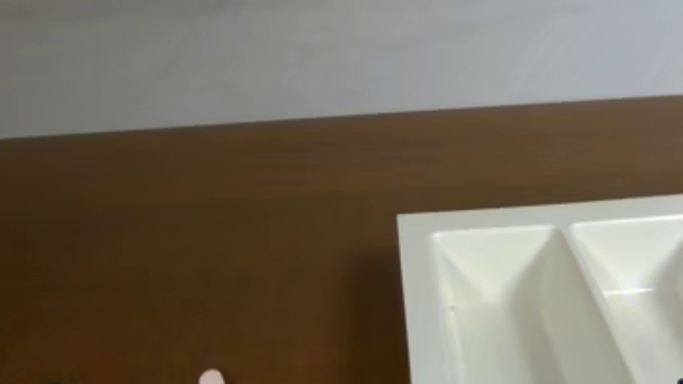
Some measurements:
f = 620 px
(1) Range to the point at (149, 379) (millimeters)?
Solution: 343 millimeters.
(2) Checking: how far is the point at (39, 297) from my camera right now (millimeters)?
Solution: 419 millimeters.
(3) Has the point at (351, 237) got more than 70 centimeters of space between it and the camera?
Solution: No.
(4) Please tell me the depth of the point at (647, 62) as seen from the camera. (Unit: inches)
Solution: 22.8 inches.
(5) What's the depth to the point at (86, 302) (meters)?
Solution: 0.409 meters.
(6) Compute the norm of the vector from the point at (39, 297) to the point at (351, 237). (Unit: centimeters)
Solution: 21.0 centimeters.
